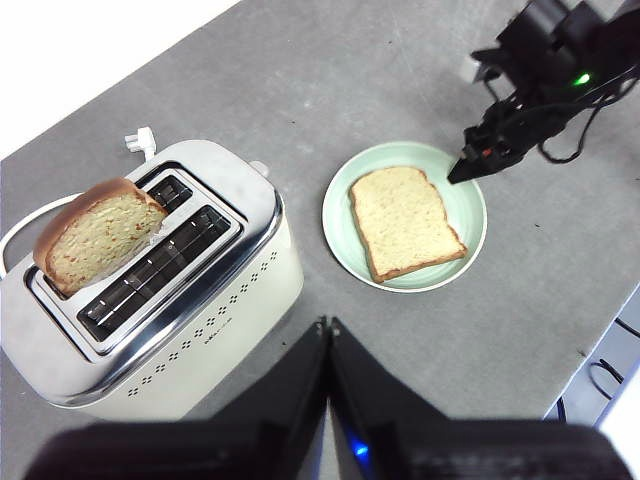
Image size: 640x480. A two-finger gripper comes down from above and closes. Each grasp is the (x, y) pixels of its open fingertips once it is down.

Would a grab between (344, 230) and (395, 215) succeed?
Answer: Yes

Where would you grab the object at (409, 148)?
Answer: [[344, 208], [376, 212]]

